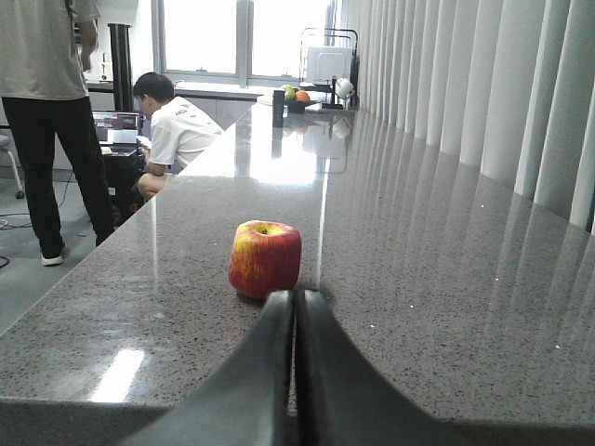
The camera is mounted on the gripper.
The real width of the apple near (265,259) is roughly 61 mm.
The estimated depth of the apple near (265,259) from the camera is 396 mm.
